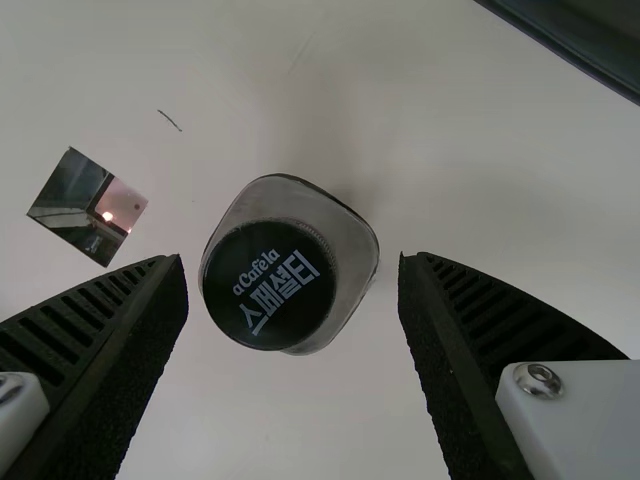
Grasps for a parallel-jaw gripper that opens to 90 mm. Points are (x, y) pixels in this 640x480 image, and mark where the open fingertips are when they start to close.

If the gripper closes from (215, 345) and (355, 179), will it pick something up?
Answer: Yes

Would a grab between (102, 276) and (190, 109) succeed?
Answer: No

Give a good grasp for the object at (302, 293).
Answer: [[178, 237], [402, 279]]

